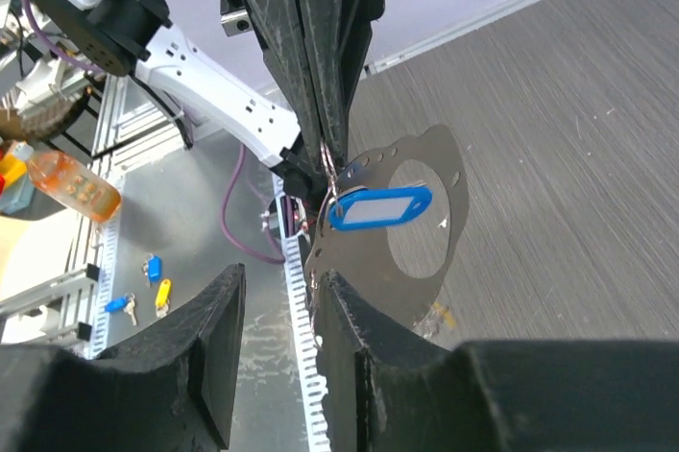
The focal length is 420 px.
If you kept only the pixel columns with index below width / 2, would the yellow key at (162, 298) still be visible?
Yes.
Someone meant to say 'the right one' of the blue key at (371, 214) and the yellow key at (162, 298), as the camera sees them, but said 'the left one' by mistake. Which did they intend, the yellow key at (162, 298) or the blue key at (371, 214)?
The blue key.
If the blue key at (371, 214) were pulled directly toward the orange bottle at (63, 178), would it move to the left or right in the image?
Left.
If a horizontal line sweeps up the photo from its bottom edge, which would it touch first, the yellow key at (162, 298) or the blue key at (371, 214)?
The yellow key.
